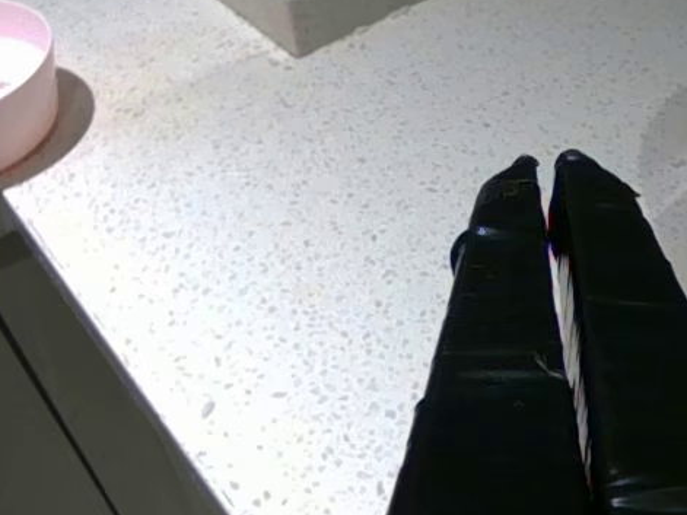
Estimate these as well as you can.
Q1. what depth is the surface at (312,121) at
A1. The depth is 19.6in.

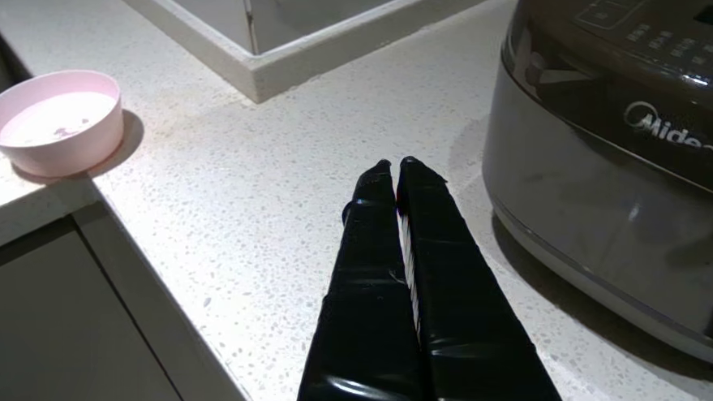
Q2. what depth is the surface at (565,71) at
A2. The depth is 9.8in.

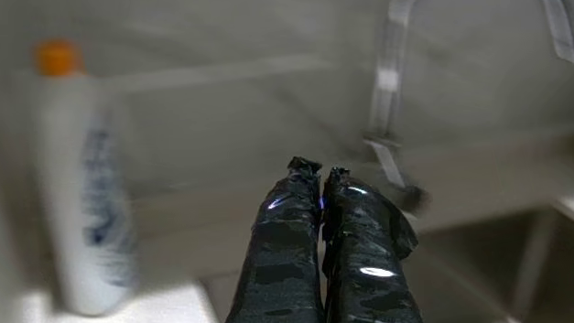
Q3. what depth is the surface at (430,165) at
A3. The depth is 32.1in.

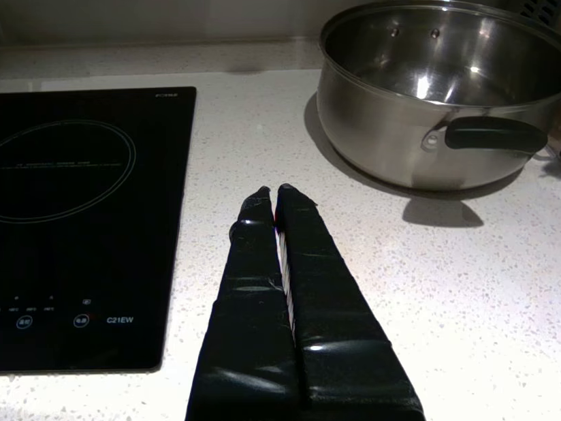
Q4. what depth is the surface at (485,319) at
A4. The depth is 14.2in.

